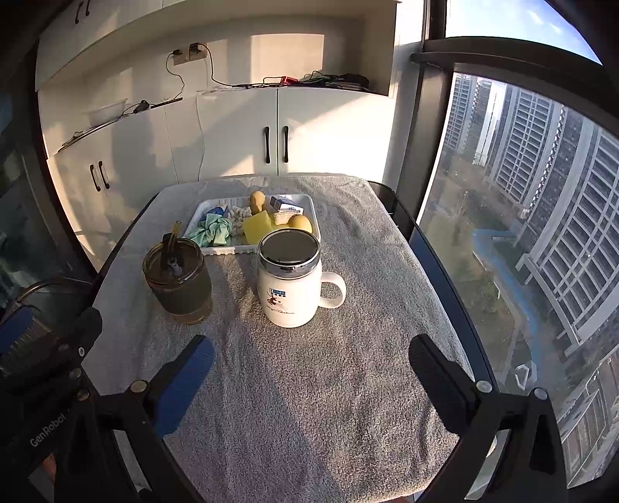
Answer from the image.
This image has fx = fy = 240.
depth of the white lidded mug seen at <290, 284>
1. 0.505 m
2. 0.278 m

2

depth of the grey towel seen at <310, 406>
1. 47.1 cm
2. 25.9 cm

2

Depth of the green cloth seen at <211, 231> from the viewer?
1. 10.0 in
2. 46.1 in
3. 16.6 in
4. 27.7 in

3

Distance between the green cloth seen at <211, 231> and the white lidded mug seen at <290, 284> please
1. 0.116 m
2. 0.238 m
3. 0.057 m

2

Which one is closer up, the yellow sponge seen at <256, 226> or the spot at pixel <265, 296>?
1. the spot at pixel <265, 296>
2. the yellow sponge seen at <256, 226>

1

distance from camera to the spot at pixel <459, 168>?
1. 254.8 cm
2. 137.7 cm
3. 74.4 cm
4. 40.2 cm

3

